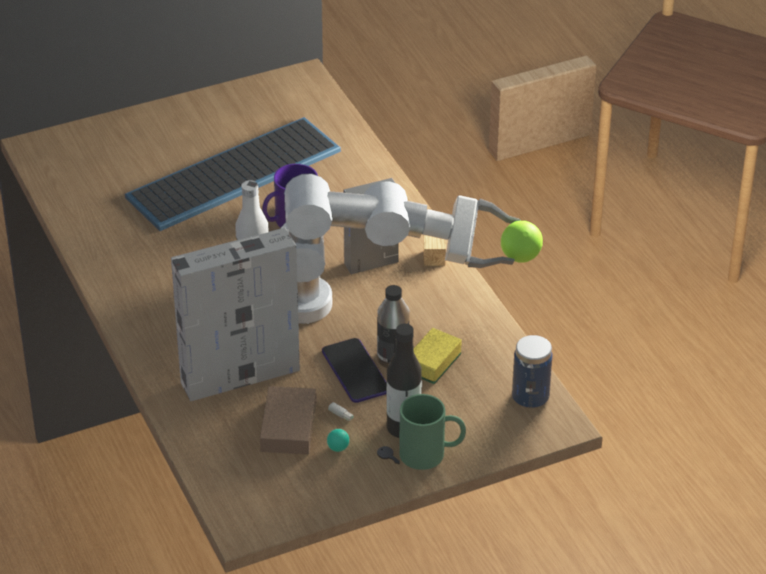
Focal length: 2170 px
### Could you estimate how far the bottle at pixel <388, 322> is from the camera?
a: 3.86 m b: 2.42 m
a

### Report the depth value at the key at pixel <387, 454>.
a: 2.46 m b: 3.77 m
b

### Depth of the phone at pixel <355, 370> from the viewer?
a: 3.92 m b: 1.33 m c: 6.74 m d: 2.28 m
a

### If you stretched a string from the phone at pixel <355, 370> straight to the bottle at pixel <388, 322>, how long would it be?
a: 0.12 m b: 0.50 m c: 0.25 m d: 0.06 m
a

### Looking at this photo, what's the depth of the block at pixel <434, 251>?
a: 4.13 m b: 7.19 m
a

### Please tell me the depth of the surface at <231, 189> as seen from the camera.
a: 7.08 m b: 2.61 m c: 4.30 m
c

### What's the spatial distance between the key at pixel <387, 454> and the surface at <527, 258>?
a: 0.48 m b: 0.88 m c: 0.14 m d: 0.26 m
a

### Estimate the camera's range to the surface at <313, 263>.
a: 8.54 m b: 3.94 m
b

